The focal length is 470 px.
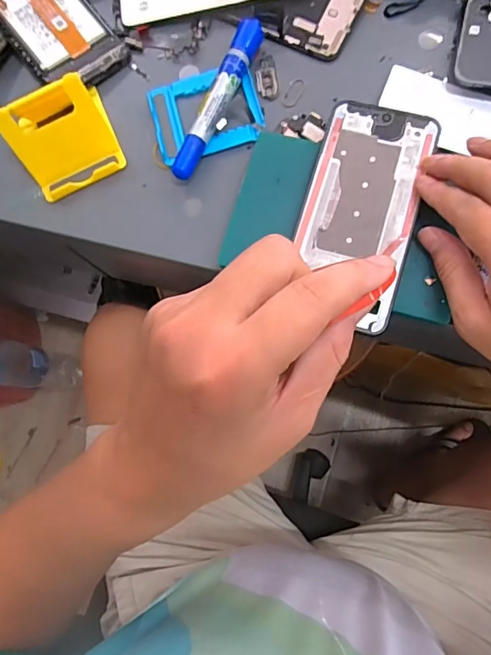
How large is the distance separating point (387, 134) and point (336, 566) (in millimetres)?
352

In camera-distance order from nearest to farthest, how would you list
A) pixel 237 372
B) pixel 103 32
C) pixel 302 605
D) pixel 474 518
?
pixel 237 372
pixel 302 605
pixel 103 32
pixel 474 518

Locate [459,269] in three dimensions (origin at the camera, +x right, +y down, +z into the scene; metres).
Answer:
(0.134, -0.036, 0.287)

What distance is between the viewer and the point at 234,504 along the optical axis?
1.780ft

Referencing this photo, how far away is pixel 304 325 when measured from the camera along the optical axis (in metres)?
0.17

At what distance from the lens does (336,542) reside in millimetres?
575

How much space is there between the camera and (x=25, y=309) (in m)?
1.11

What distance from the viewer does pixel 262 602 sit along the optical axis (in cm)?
30.8

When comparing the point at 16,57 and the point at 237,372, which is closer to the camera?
the point at 237,372

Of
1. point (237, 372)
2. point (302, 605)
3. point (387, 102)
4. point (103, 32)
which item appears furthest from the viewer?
point (103, 32)

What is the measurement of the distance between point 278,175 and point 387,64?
0.13m

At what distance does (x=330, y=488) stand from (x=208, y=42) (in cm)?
84.3

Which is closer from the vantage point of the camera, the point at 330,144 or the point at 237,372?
the point at 237,372

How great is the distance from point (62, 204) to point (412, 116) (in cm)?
27.3

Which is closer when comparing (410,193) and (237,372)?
(237,372)

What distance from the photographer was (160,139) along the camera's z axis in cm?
37.7

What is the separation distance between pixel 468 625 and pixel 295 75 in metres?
0.55

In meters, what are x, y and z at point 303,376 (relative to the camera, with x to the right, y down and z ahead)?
(0.026, 0.022, 0.206)

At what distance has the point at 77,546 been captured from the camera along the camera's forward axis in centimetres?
23.7

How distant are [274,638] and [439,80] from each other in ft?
1.31

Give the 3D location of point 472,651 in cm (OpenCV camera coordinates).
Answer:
(23.3, 33.3, 45.5)

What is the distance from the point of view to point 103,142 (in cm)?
37.8

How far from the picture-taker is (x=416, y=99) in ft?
1.13
